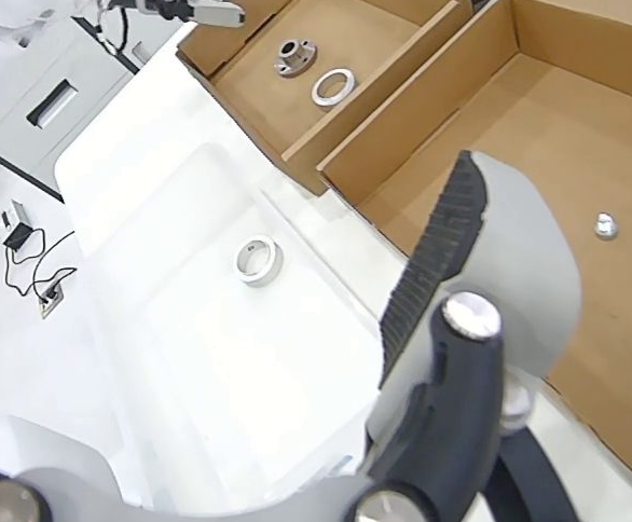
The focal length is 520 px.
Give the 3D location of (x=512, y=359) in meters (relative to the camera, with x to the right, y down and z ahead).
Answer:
(0.029, 0.015, 0.089)

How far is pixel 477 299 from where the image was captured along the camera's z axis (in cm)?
8.5

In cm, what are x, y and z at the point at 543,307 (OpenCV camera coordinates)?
(3.3, 0.7, 8.7)

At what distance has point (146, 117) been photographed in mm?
733

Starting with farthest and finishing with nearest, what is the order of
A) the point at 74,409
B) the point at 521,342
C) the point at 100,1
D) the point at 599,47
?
1. the point at 74,409
2. the point at 100,1
3. the point at 599,47
4. the point at 521,342

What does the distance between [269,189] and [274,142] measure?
0.061 meters

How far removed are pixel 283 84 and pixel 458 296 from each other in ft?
1.871

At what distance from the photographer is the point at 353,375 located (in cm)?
43.2

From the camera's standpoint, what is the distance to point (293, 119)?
1.897 ft

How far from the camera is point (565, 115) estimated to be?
1.432 feet

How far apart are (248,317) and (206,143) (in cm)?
25.2

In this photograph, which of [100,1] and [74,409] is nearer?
[100,1]

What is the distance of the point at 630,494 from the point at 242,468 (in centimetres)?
26.1

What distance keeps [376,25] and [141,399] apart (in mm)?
479

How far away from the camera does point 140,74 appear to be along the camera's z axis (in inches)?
31.37

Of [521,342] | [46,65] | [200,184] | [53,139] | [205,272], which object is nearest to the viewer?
[521,342]

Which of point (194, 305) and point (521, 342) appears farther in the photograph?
point (194, 305)

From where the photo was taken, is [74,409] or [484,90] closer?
[484,90]

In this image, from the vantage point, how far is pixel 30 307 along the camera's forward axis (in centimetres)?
196.2

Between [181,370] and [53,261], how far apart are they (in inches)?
70.09

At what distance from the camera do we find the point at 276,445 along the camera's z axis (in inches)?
17.19

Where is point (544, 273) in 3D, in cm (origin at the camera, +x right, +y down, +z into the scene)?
(3.4, 0.2, 8.8)

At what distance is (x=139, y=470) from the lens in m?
0.483
